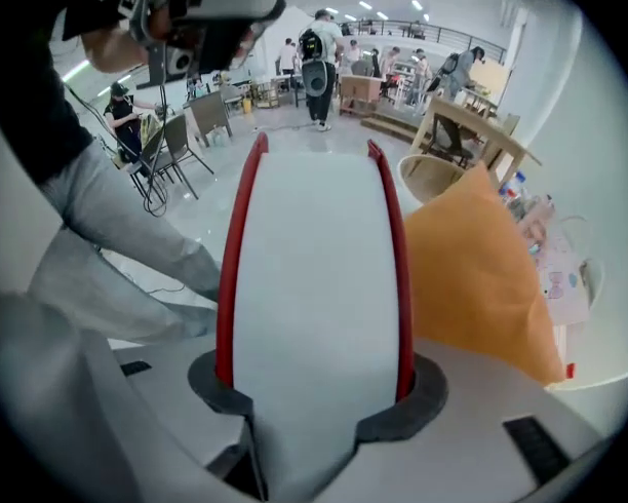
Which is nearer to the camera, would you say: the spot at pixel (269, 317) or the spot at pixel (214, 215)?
The spot at pixel (269, 317).
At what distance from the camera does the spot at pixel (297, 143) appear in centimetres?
167cm.
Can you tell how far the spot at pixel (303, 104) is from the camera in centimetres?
295cm.
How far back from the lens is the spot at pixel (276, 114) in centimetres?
252cm.
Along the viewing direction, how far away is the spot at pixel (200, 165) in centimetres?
150cm.
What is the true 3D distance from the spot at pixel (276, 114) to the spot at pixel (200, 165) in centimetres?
212cm.
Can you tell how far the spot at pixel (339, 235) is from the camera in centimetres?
9cm.
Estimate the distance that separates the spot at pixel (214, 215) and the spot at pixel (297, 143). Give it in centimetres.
133cm.
